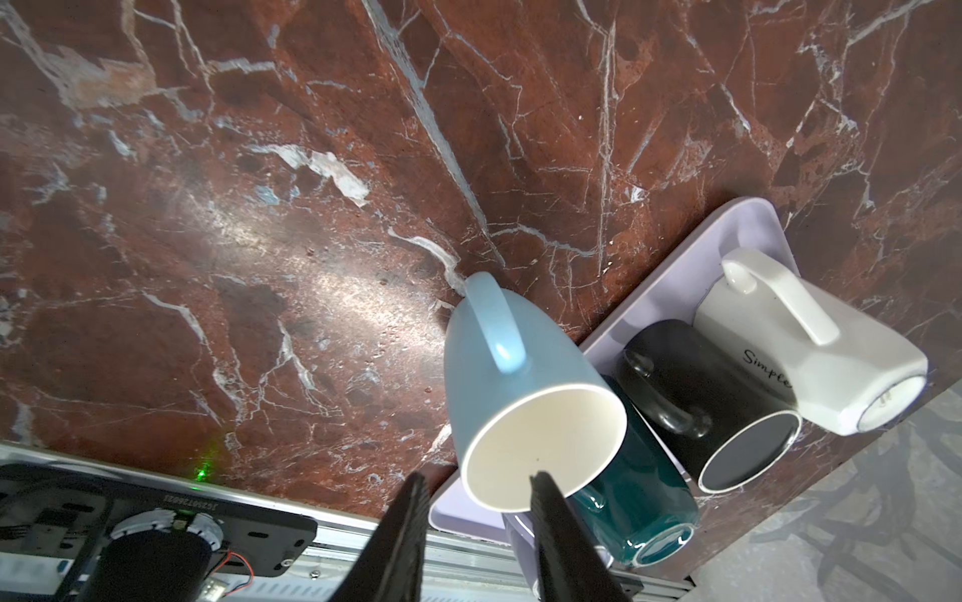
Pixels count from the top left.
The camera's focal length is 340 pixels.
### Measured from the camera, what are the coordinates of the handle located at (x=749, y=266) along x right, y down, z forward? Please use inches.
7.4, -0.8, 9.2

